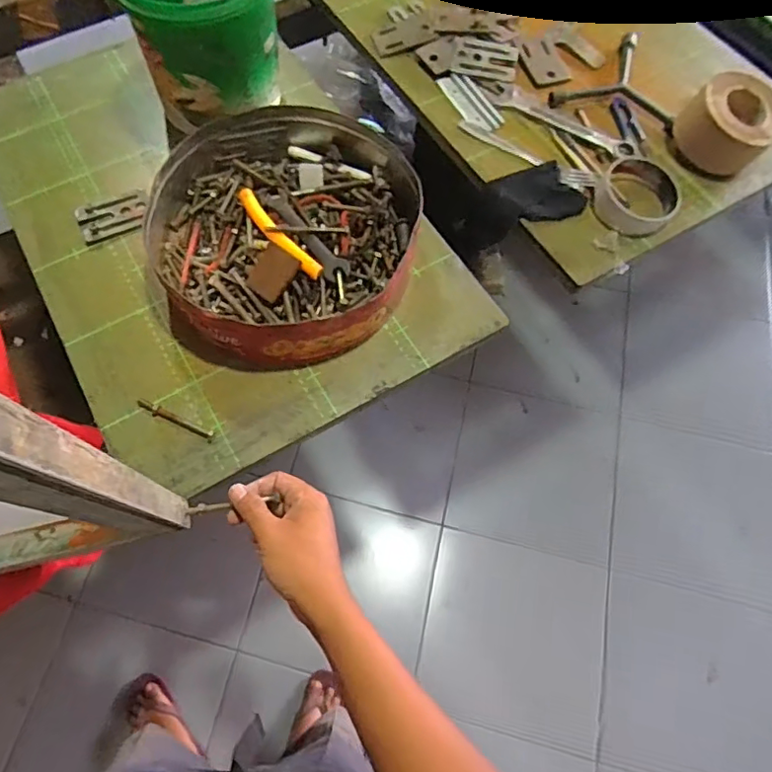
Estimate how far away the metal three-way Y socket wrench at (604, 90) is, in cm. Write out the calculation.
Edges: (548, 105), (657, 105)
Actual span parallel to the image plane ~ 13.4 cm
Apparent span = 657 - 548 = 109 px
Focal length ~ 560 px
Depth = focal length * actual span / apparent span = 560 * 13.4 / 109 = 68.8 cm
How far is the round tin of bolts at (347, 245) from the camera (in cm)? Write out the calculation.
Edges: (142, 228), (419, 228)
Actual span parallel to the image plane ~ 28.2 cm
Apparent span = 419 - 142 = 277 px
Depth = focal length * actual span / apparent span = 560 * 28.2 / 277 = 57.0 cm
